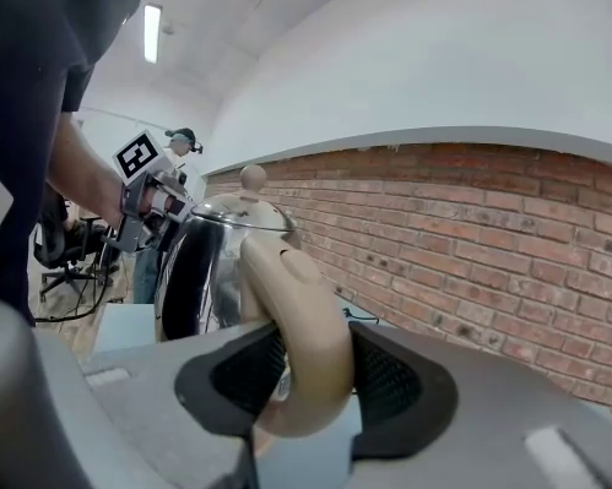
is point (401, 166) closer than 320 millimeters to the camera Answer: no
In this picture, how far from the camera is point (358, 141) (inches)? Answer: 25.9 inches
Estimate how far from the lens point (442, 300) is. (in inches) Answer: 18.9 inches
